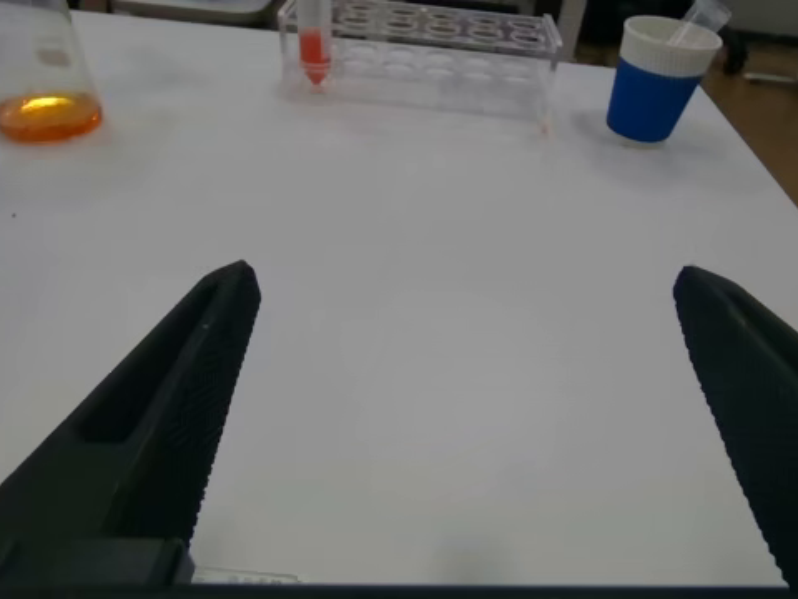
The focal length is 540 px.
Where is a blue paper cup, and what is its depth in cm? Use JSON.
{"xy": [660, 69], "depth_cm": 42.9}
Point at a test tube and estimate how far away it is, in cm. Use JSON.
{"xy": [315, 34], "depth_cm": 45.5}
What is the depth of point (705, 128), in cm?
53.1
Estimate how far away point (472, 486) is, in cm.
24.1
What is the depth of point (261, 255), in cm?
33.8
